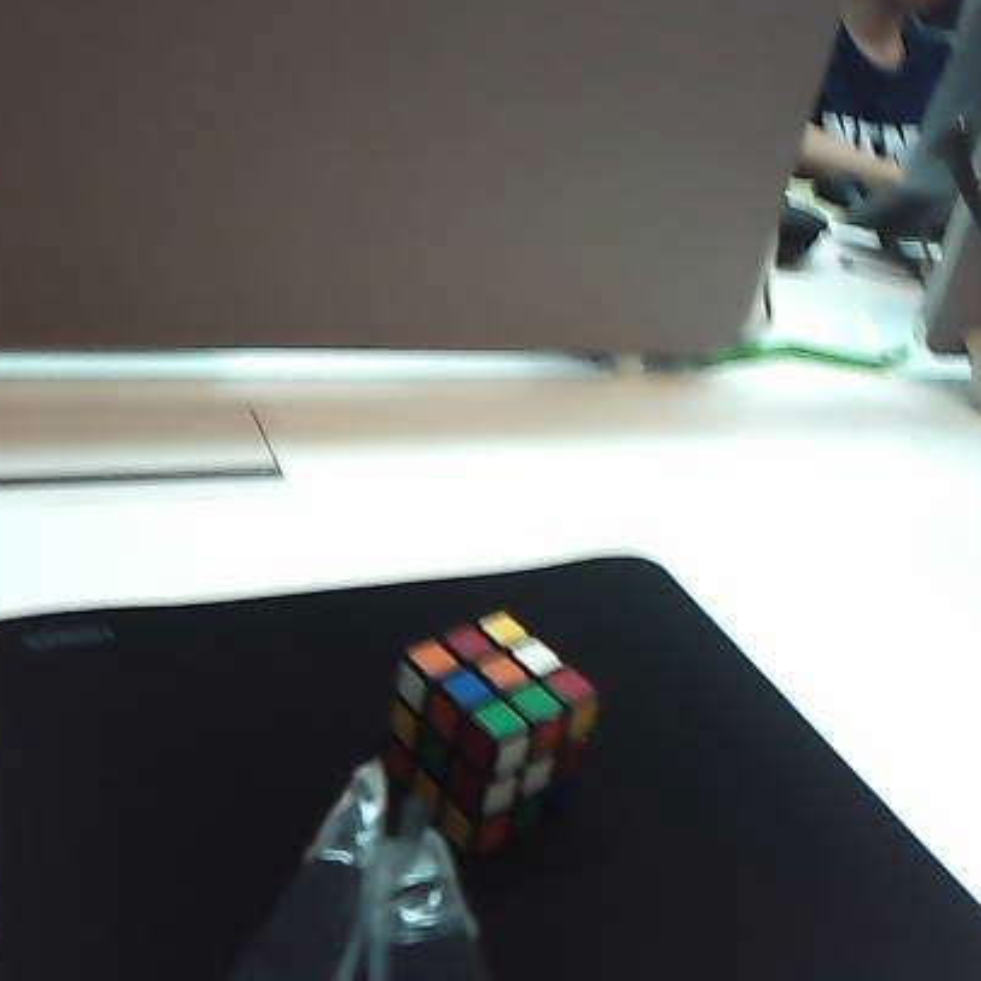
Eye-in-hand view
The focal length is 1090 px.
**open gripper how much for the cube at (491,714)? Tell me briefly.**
The width across the cube at (491,714) works out to 3.4 in.

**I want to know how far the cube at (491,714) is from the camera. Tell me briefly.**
From the viewpoint of this photo, the cube at (491,714) is 15.9 in away.

